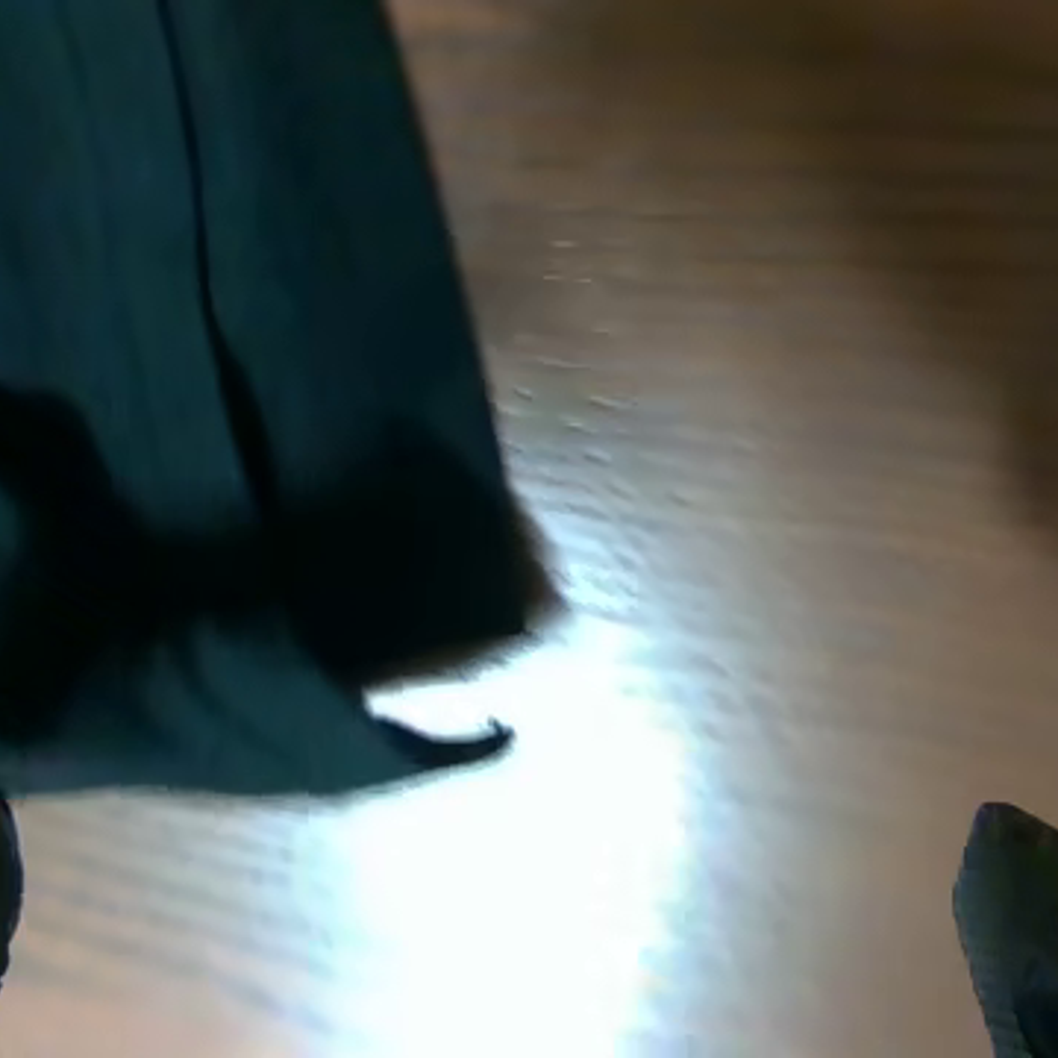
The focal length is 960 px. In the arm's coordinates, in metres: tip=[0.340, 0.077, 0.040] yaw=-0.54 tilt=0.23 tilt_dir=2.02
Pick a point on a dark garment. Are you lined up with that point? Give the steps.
Dark garment: at (30, 465)
Going straight down, the gripper lands at: (557, 655)
Error right in the picture: about -0.084 m
Error up in the picture: about 0.025 m
Picture right, in the arm's axes = (cos(yaw), sin(yaw)) = (cos(-0.54), sin(-0.54)) = (0.858, -0.514)
Picture up, in the arm's axes = (-sin(yaw), cos(yaw)) = (0.514, 0.858)
Move = error right * picture right + error up * picture up = -0.084 * (0.858, -0.514) + 0.025 * (0.514, 0.858) = (-0.059, 0.065) m
Goal = tip + move = (0.340, 0.077) + (-0.059, 0.065) = (0.281, 0.142) m
Distance to move = sqrt((-0.059)^2 + 0.065^2) = 0.088 m
Lined up (within 0.02 m)? 0.088 >= 0.02, so no
